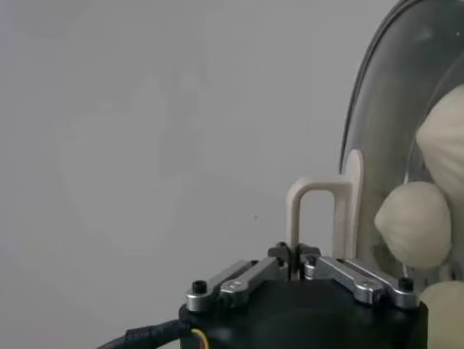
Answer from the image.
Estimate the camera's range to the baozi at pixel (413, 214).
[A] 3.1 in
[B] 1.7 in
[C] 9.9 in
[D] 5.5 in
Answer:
[C] 9.9 in
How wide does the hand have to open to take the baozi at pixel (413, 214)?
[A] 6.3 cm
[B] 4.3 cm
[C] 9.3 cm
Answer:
[A] 6.3 cm
